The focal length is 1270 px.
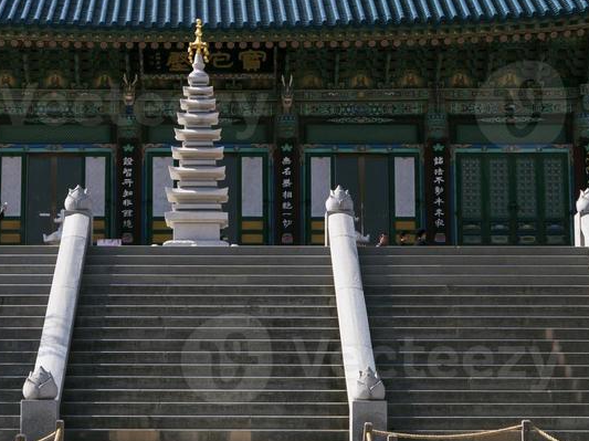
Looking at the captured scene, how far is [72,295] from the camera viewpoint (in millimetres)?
18916

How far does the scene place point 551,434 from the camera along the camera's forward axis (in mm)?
17356

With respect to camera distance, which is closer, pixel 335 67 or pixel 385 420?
pixel 385 420

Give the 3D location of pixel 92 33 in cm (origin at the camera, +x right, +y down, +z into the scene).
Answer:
(-403, -372, 2495)

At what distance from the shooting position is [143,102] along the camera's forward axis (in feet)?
88.6

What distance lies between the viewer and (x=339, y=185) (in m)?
27.3

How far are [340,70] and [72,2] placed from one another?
6203 millimetres

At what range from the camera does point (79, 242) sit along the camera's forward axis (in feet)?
67.9

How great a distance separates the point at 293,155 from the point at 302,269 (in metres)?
6.72

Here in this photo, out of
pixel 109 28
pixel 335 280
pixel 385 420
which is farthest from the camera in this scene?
pixel 109 28

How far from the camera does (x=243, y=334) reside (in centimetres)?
1868

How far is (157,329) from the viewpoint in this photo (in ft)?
61.4

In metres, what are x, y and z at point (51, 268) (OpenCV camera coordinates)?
(-4.01, 0.79, 20.86)

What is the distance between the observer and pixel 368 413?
16228 mm

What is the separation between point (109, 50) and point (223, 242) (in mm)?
5838

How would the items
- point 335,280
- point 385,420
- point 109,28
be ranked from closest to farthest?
point 385,420
point 335,280
point 109,28

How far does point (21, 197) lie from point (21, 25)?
3.96 metres

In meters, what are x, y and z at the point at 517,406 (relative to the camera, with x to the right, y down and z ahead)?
(2.96, 2.46, 17.32)

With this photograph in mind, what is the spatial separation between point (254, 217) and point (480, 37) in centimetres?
605

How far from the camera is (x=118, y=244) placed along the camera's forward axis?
22.2 meters

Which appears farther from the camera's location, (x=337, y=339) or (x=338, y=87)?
(x=338, y=87)

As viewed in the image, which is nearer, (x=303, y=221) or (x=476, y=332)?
(x=476, y=332)

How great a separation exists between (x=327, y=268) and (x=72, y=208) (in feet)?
14.5
